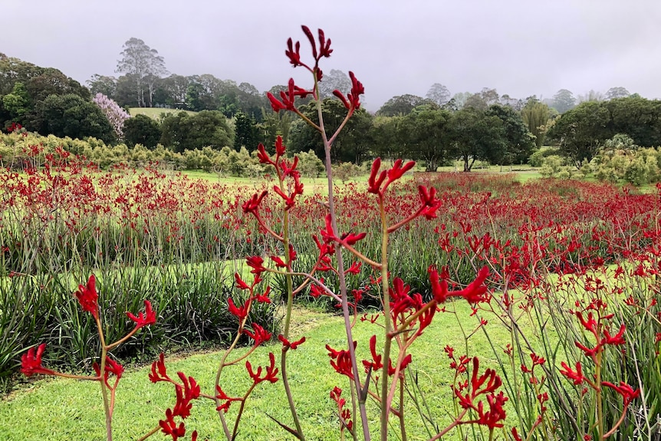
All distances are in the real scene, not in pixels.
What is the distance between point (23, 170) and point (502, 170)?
2496cm

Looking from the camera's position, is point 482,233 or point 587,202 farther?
point 587,202

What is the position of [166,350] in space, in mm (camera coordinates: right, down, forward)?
(-1366, 1081, 3504)

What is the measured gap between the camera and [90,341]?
3209 mm

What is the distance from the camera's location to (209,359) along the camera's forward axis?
3348 millimetres

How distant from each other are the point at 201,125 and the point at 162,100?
35.4 m

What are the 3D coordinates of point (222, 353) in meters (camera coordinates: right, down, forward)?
(-0.91, 1.12, 3.56)

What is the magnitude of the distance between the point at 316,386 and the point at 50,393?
175cm

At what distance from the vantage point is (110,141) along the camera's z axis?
28.2 metres

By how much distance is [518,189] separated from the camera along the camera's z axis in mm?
12633

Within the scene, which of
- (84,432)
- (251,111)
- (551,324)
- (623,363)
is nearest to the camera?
(623,363)

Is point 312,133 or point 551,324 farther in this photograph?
point 312,133

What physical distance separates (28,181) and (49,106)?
95.6 feet

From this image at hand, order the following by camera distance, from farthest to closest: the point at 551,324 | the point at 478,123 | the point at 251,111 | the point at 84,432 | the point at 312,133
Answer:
1. the point at 251,111
2. the point at 312,133
3. the point at 478,123
4. the point at 551,324
5. the point at 84,432

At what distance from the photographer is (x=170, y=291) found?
3686 mm

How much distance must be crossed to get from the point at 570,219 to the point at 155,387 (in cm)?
729

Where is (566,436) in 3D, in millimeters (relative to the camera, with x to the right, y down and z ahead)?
(846, 775, 1506)

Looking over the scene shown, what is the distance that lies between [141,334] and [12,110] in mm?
31534

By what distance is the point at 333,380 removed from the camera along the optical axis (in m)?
3.00

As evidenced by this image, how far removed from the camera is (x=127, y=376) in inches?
119

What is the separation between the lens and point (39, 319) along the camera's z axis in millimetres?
3240

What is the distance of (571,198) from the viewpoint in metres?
11.2

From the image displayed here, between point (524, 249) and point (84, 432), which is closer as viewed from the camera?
point (84, 432)
